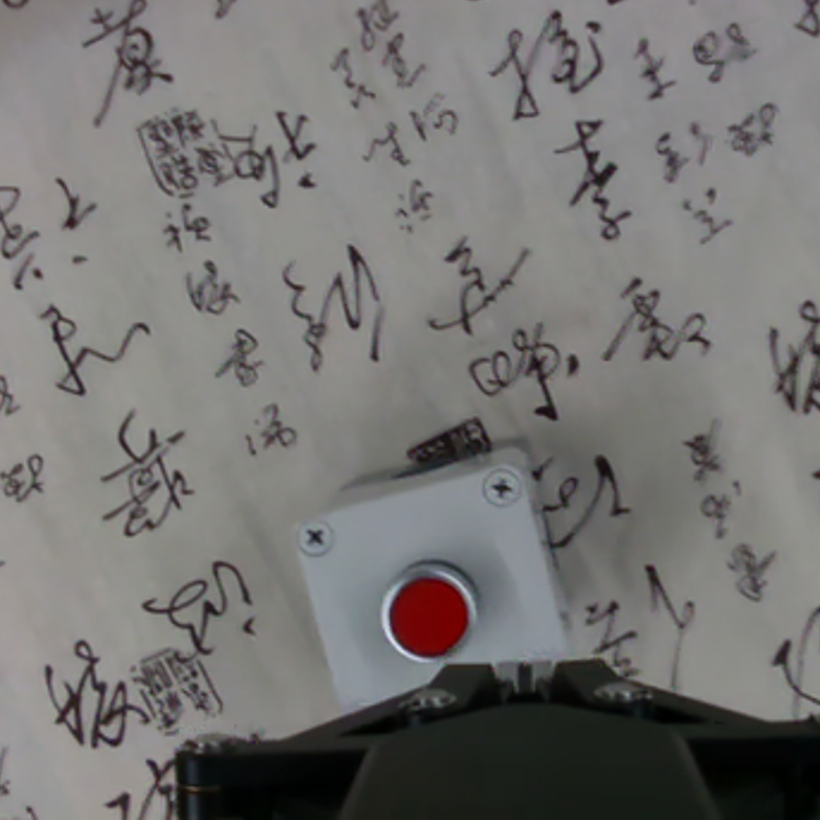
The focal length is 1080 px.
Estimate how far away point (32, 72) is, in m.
0.394
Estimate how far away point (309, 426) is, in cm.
40.1
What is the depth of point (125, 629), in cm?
41.0
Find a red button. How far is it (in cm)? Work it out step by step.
Location: (431, 608)
Endpoints: (388, 616), (469, 616)
Size in pixels = 469 - 388 = 81 px
Real size ~ 2.4 cm
Depth = focal length * real size / size in pixels = 1080 * 2.4 / 81 = 32.0 cm
